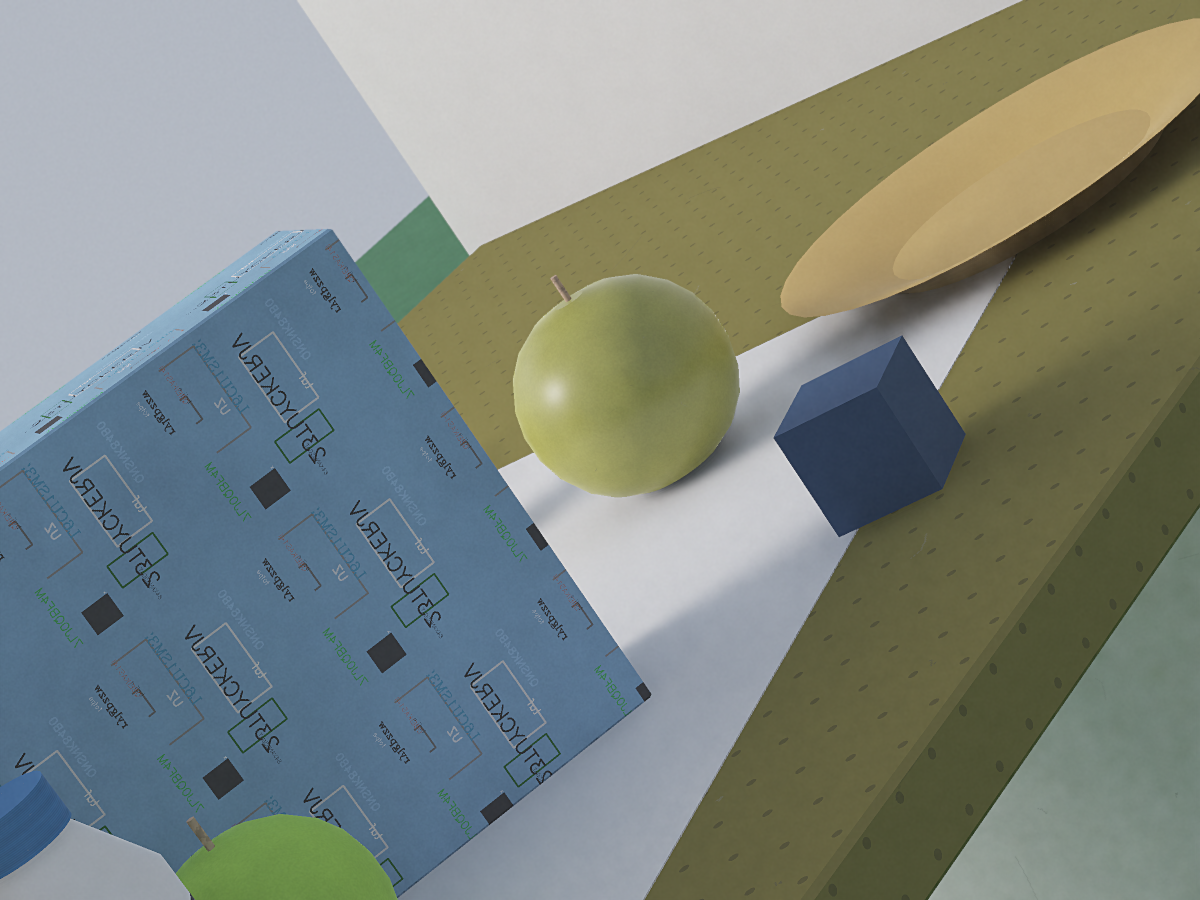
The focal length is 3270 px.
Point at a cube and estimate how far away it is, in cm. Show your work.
Pixel: (870, 436)
Opposite edges: (802, 481), (939, 393)
Size in the image = sqrt((939 - 802)**2 + (481 - 393)**2) = 163 px
Physical size ~ 5.3 cm
Distance = focal length * physical size / size in the image = 3270 * 5.3 / 163 = 106.3 cm
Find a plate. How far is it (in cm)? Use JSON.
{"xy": [1003, 176], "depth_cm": 126.8}
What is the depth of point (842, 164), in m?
1.472
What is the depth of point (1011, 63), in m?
1.449
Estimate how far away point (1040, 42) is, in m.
1.452
